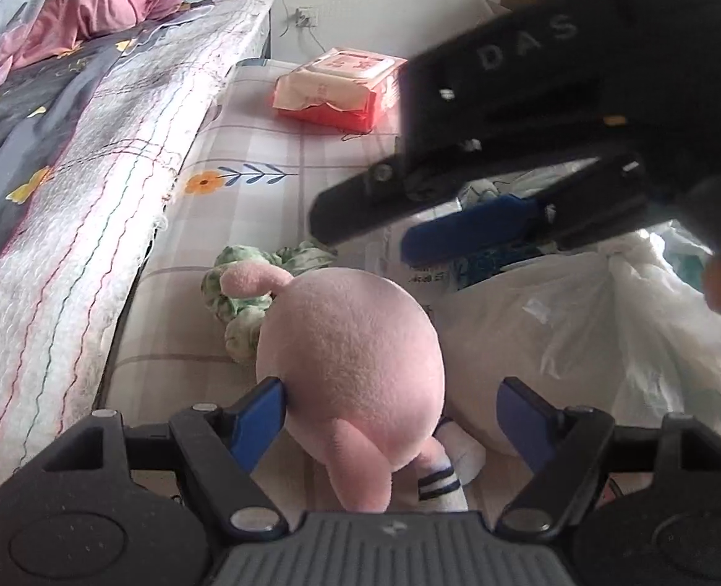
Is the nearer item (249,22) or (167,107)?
(167,107)

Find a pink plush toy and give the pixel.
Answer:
(351, 345)

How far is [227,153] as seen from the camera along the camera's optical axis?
40.9cm

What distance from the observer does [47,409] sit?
15.1 centimetres

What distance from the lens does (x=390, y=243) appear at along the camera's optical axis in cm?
33.2

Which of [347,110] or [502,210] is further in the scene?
[347,110]

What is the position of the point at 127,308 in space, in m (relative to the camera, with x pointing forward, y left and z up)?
(0.283, 0.158, -0.011)

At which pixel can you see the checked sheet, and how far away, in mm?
(264, 153), 421 mm

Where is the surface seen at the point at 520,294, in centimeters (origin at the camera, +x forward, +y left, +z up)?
(20.9, -7.5, -0.1)

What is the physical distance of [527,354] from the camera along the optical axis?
0.647ft

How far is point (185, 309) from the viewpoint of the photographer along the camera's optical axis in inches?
10.69

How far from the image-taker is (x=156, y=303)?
275 mm

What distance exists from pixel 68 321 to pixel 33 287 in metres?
0.031

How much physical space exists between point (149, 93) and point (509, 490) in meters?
0.467

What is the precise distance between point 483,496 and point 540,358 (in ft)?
0.241

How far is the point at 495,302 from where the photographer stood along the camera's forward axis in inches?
8.46

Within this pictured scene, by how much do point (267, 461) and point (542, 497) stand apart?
171 mm

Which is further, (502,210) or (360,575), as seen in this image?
(502,210)

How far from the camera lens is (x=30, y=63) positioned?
0.720 m
